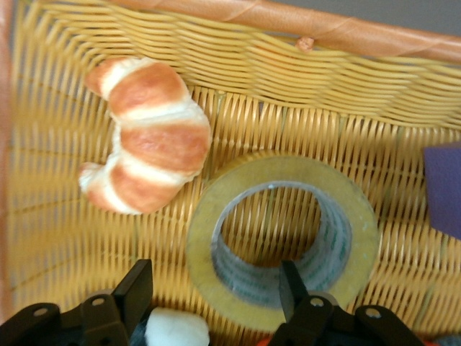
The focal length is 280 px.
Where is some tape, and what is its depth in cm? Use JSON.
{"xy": [240, 288], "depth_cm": 18.2}
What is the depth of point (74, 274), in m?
0.21
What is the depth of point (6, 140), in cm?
15.3
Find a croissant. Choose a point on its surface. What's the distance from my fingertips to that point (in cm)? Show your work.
Where the fingertips would meet: pixel (215, 281), depth ≈ 16.4 cm
Croissant: pixel (162, 132), depth ≈ 15.5 cm
Ahead = object depth - fingertip depth = 15.5 - 16.4 = -0.9 cm
Right of the fingertips ≈ -2.9 cm
Down from the fingertips ≈ -8.6 cm
Total distance = √(ahead² + right² + down²) = √((-0.9)² + (-2.9)² + (-8.6)²) = 9.1 cm
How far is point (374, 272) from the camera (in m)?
0.22
